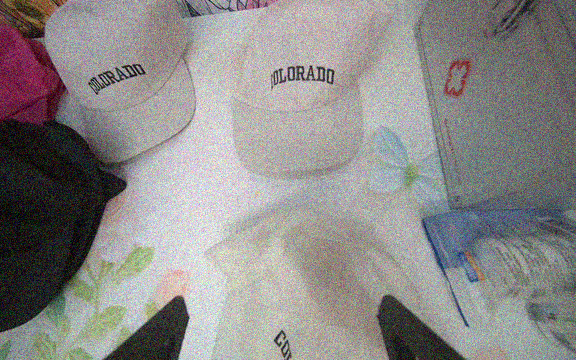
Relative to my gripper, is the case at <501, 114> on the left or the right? right
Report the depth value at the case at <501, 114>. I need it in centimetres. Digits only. 16.4
